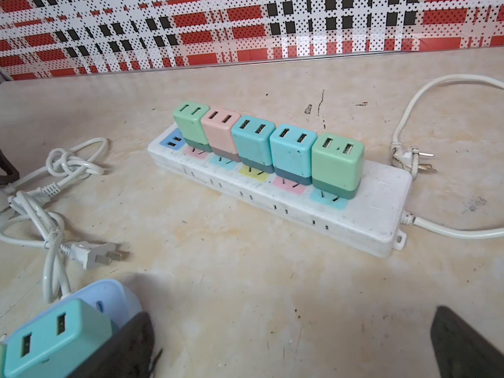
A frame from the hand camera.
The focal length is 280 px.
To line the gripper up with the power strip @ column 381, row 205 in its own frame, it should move 8.1 centimeters right and 4.7 centimeters down.
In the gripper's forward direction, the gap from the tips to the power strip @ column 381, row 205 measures 14.3 centimeters.
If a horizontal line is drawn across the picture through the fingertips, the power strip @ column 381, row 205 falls above it.
